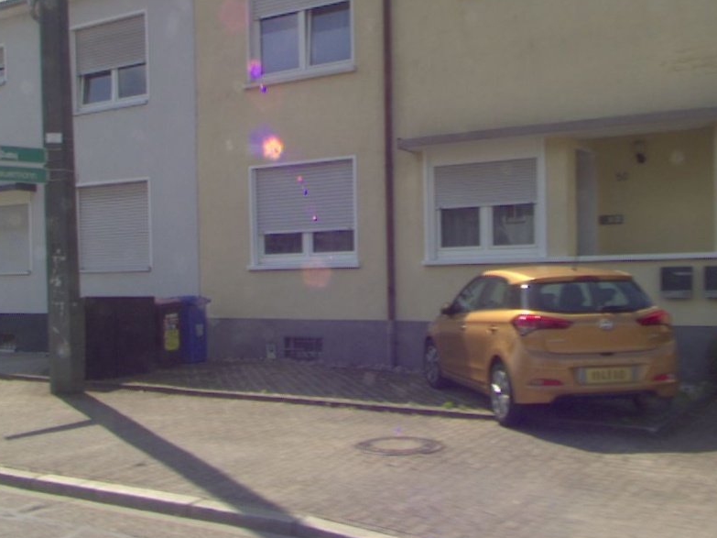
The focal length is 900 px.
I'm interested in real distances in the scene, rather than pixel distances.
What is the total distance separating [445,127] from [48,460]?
7.57m

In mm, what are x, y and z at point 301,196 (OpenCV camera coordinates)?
(-917, -1119, 14539)

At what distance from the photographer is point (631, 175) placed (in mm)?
13109

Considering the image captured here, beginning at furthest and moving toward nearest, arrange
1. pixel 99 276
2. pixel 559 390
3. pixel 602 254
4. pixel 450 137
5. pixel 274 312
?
pixel 99 276 → pixel 274 312 → pixel 602 254 → pixel 450 137 → pixel 559 390

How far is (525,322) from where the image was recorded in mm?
8509

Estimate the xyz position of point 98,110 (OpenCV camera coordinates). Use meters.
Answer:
(-4.83, -2.84, 16.71)

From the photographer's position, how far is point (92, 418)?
379 inches

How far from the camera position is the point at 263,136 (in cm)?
1479

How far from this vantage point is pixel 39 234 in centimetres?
1768

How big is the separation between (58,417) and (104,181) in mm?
7859

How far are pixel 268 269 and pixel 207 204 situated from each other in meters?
1.70

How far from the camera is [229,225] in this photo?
49.8 feet

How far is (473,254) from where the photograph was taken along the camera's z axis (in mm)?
12976

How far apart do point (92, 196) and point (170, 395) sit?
6997 mm

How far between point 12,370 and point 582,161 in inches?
359

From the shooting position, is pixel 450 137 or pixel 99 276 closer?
pixel 450 137

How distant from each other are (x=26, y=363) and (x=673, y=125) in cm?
1063

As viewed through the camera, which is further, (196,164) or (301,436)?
(196,164)

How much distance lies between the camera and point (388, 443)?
785cm

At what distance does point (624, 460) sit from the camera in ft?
24.4

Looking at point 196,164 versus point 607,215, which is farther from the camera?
point 196,164

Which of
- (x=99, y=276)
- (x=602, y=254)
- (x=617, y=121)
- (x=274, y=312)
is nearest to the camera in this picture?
(x=617, y=121)

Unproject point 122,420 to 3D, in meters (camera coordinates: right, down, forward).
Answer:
(-2.51, 1.54, 9.46)
